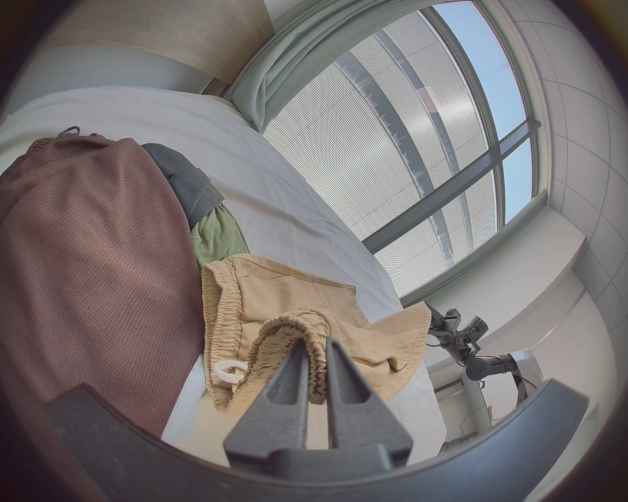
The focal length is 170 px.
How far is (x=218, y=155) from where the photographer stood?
0.359 metres

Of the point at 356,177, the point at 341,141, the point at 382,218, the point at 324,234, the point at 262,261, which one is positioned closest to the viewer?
the point at 262,261

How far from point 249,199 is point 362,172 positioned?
1020 millimetres

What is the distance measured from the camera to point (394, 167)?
3.671 ft

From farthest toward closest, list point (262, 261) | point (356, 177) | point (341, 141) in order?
point (356, 177), point (341, 141), point (262, 261)

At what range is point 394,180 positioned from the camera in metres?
1.191

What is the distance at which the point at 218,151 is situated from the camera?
0.366 metres

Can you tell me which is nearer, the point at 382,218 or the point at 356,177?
the point at 356,177

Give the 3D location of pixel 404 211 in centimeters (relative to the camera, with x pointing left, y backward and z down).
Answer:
(-80.7, -138.8, -35.5)

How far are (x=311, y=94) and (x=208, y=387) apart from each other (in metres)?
1.222

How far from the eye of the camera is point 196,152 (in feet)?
0.950

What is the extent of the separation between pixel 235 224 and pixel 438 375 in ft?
8.857

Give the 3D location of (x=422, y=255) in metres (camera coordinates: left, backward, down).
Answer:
(-1.139, -1.594, 0.044)

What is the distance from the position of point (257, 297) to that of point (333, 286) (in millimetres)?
296

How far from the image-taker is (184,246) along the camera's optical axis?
15.6 centimetres

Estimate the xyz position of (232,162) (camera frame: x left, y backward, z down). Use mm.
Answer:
(219, -396, -238)

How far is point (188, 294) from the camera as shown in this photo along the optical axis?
147 millimetres

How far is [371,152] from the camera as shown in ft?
3.396

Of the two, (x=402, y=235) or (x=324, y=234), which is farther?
(x=402, y=235)

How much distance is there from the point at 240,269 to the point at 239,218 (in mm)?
152

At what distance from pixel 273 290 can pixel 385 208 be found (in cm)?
135.3

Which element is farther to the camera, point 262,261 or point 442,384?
point 442,384

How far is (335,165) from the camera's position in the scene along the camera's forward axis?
1.084 metres
